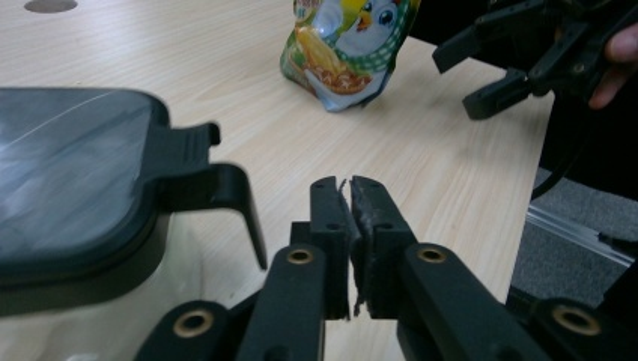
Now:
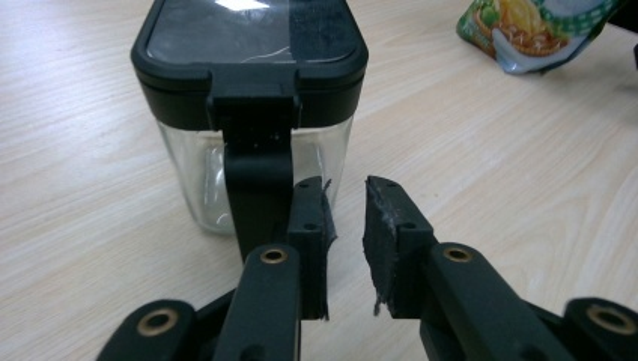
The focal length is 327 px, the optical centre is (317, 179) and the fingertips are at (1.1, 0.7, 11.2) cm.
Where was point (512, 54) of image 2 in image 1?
[327, 93]
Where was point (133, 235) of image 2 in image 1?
out of view
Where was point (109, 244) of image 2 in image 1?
out of view
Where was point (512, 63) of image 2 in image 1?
[330, 101]
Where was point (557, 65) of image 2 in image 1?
[372, 97]
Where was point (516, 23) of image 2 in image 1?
[321, 64]
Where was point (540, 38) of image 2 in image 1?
[345, 77]
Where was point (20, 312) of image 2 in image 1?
out of view
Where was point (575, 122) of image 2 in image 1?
[393, 156]
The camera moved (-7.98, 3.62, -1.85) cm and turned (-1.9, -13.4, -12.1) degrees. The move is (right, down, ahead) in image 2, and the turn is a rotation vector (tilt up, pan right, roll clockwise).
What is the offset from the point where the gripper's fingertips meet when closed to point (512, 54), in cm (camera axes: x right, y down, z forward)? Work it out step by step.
Same point in image 1: (327, 93)
Lens distortion: small
With the camera's turn undone = (327, 93) rotated by (1.9, 13.4, 12.1) degrees = (426, 90)
Shift in x = 426 - 512 = -86 px
Pixels from centre = 426 - 317 = 109 px
Depth = (focal length * move right - pixels from centre * move ahead) / shift = (327 * (-7.98) - 109 * (-1.85)) / (-86) = (-2609.46 - (-201.65)) / (-86) = -2407.81 / (-86) = 28.0 cm
Right of the camera: about 16.9 cm
Down from the camera: about -10.8 cm
Offset = (right, down, depth) - fingertips = (16.9, -10.8, 28.0) - (1.1, 0.7, 11.2) = (15.8, -11.5, 16.8) cm
Between the fingers? no
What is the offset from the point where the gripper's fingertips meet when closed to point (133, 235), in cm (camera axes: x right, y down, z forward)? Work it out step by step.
Same point in image 1: out of view, so can't triangulate
Estimated depth: about 15.2 cm
Right of the camera = (x - centre x) * depth / focal length = (133 - 317) * 15.2 / 327 = -8.6 cm
Down from the camera = (y - centre y) * depth / focal length = (235 - 179) * 15.2 / 327 = 2.6 cm
Offset = (right, down, depth) - fingertips = (-8.6, 2.6, 15.2) - (1.1, 0.7, 11.2) = (-9.7, 1.9, 4.0) cm
Between the fingers? no
